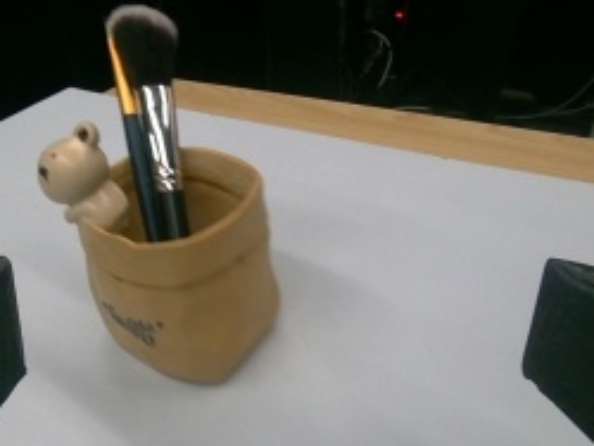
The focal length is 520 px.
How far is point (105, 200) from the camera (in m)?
0.194
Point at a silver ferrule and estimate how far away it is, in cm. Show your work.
Pixel: (155, 93)
Edges: (155, 87), (166, 191)
Size in pixels = √((166 − 155)² + (191 − 87)²) = 105 px
Physical size ≈ 4.4 cm
Distance = focal length × physical size ÷ size in pixels = 520 × 4.4 ÷ 105 = 21.8 cm
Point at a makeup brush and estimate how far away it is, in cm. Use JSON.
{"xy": [141, 29], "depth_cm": 21.2}
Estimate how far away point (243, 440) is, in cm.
19.9
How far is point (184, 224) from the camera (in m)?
0.218
